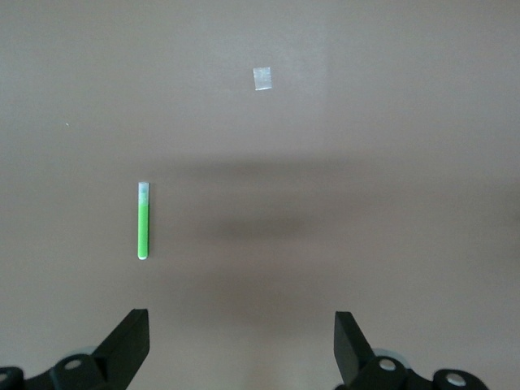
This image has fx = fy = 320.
The gripper's remaining advance to be level with the small pale scrap at pixel (262, 73) is 0.305 meters.
From the hand's current position, the small pale scrap at pixel (262, 73) is to the right.
According to the wrist camera, the small pale scrap at pixel (262, 73) sits relative to the claw's center line at 0.215 meters up.
